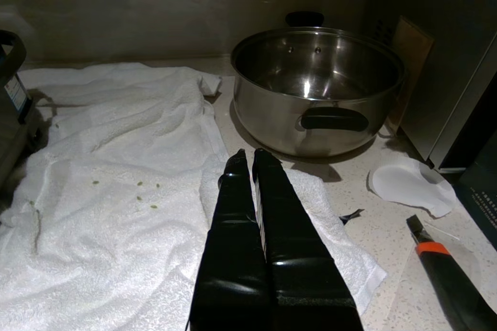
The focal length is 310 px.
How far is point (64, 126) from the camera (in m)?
0.497
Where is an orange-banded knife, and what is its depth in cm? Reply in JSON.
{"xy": [445, 268], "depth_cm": 31.0}
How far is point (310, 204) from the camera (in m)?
0.295
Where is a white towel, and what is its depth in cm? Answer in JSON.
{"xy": [114, 191], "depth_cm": 39.8}
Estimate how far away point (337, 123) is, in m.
0.331
